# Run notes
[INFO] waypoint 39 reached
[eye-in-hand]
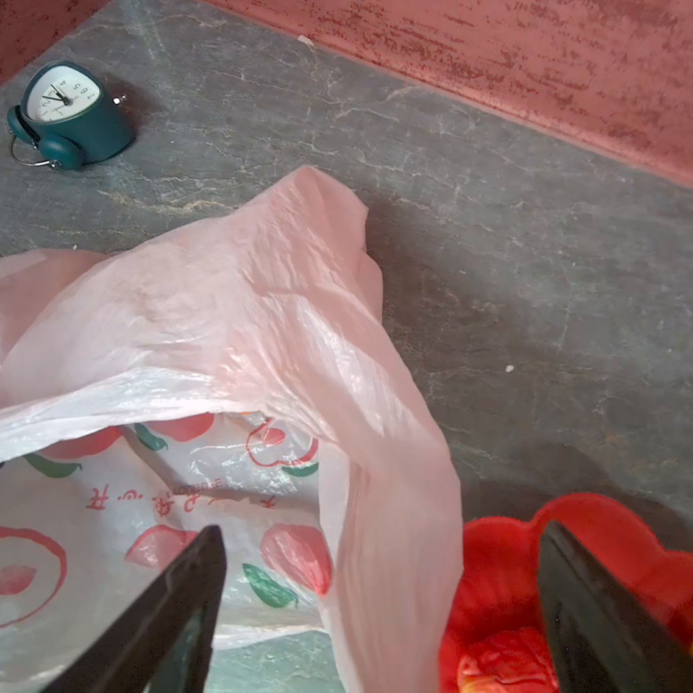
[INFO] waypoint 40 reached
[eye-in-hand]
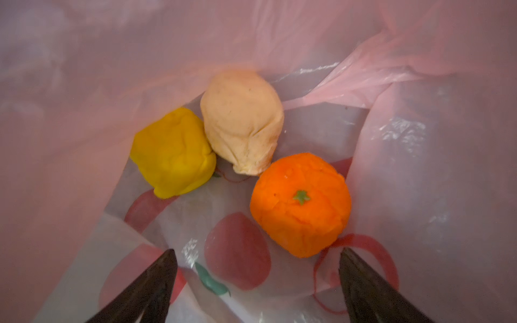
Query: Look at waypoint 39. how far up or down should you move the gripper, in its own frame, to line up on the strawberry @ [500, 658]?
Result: Down by 7.6 in.
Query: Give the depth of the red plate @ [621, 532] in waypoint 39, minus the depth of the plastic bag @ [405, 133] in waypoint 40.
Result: 4.2 in.
